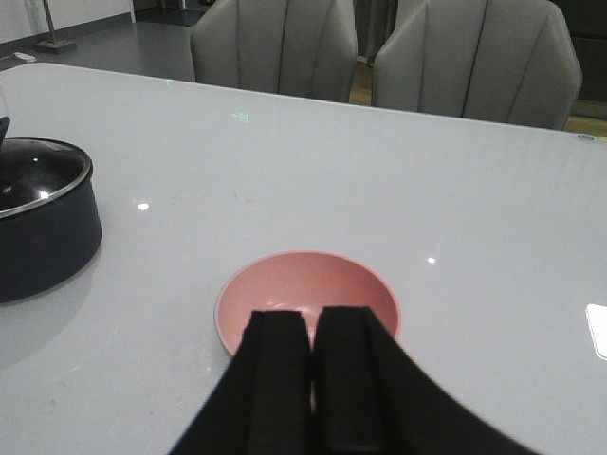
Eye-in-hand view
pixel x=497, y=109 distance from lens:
1209 millimetres
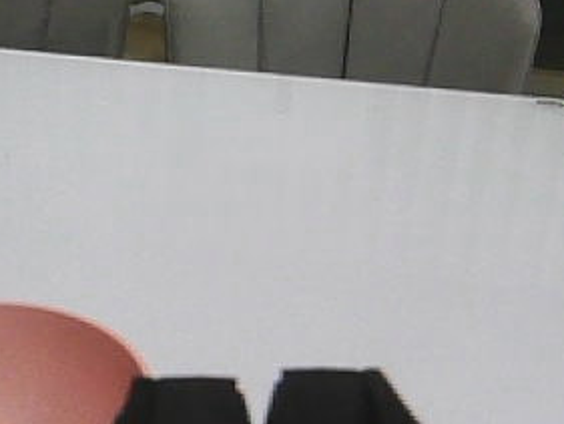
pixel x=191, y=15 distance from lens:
1261 millimetres
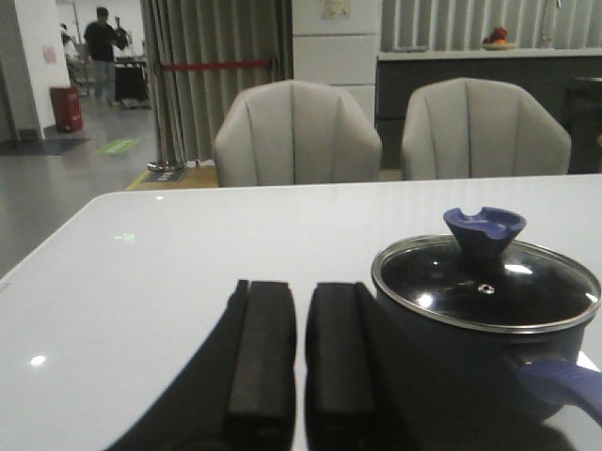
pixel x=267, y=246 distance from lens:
656 millimetres
